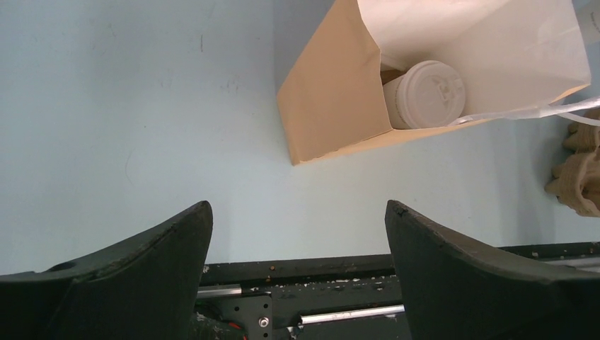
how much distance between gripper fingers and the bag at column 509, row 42 32.0cm.
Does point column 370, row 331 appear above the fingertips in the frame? No.
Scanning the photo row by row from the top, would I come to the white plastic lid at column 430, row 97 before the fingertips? Yes.
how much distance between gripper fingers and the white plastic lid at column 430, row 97 29.4cm.
